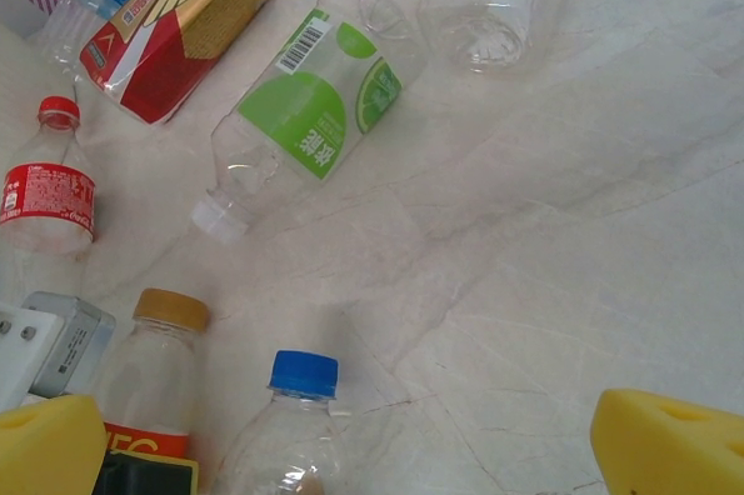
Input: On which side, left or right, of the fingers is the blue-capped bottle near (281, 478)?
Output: Left.
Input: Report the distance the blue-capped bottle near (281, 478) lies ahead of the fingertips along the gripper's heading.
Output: 76 mm.
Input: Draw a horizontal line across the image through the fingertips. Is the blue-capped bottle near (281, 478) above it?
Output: No.
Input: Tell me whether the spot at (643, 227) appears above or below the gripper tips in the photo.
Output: Above.
